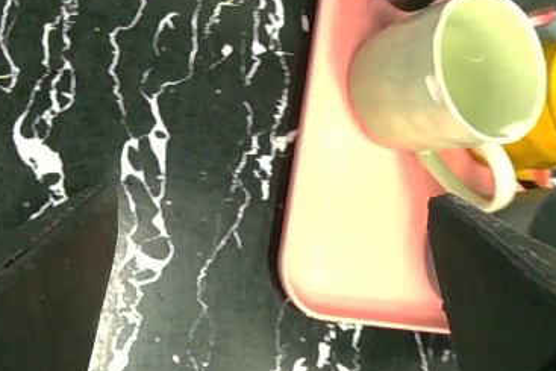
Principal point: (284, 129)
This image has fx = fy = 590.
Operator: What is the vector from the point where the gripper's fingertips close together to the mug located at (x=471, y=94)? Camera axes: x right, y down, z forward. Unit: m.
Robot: 0.118, -0.041, 0.215
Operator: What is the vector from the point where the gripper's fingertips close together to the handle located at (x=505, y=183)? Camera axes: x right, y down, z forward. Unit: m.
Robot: 0.128, 0.012, 0.186
